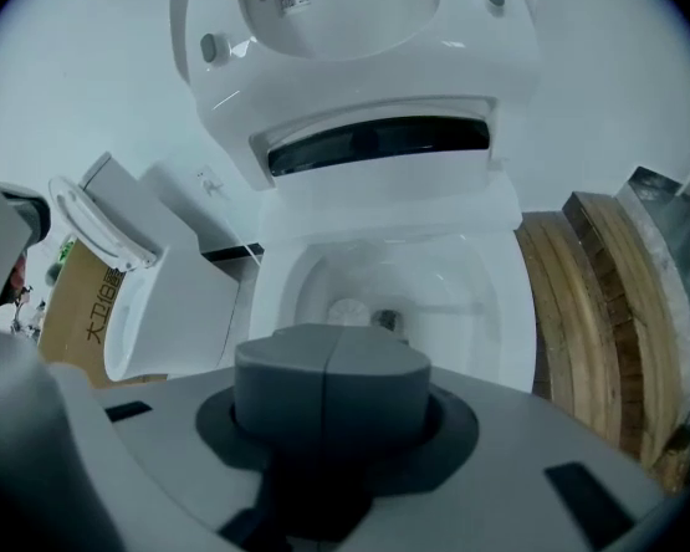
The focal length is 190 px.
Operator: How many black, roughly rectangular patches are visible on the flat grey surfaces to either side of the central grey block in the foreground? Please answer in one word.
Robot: Two
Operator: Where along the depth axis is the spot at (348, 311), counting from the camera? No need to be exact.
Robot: 40 centimetres
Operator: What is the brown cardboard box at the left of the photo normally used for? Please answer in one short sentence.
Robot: It is normally used for packing and transporting goods.
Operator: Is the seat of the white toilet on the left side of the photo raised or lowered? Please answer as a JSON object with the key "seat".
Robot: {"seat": "raised"}
